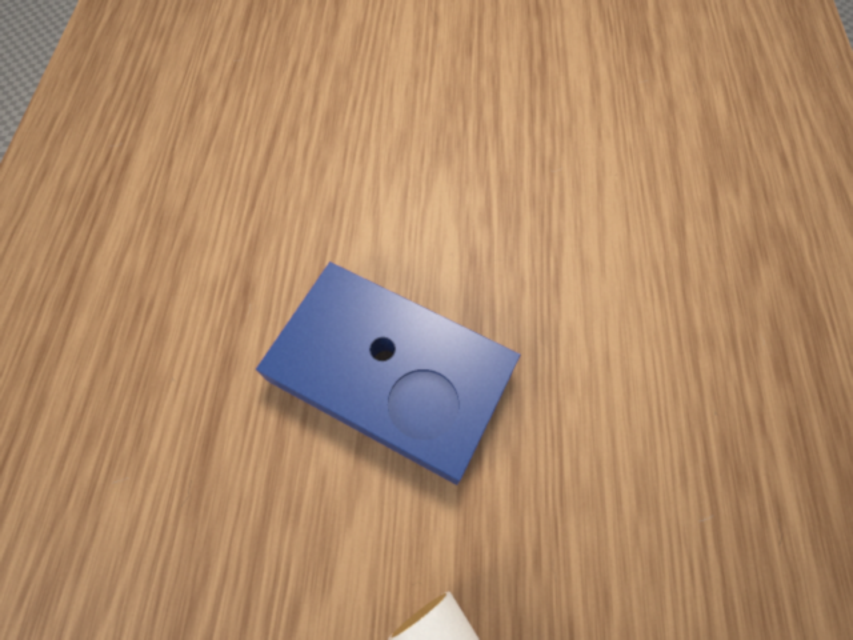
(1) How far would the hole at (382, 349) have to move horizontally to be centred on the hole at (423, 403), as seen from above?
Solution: Approximately 36 mm
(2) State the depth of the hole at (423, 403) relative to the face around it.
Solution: Approximately 3 mm
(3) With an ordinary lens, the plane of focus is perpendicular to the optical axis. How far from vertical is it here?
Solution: Approximately 67 deg
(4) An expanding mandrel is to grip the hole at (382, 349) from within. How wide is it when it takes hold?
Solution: Approximately 14 mm
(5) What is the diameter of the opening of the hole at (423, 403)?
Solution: Approximately 36 mm
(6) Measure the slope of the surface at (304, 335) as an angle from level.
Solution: Approximately 0 deg
